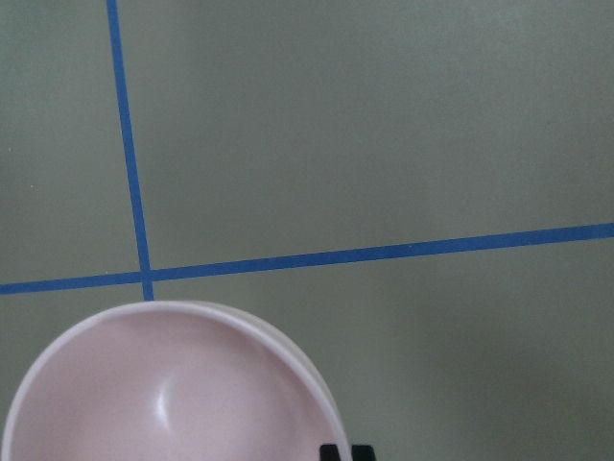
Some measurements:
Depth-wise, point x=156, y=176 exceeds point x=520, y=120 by 7 cm.
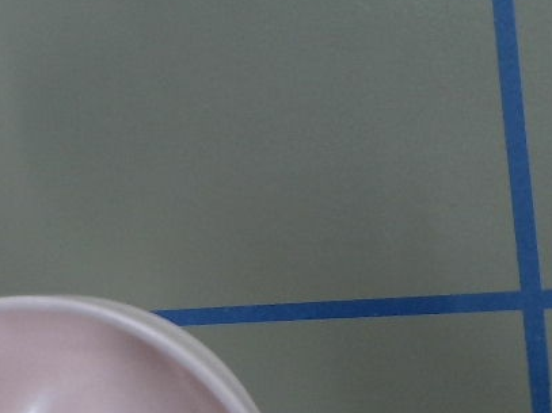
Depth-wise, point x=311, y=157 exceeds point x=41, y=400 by 15 cm.
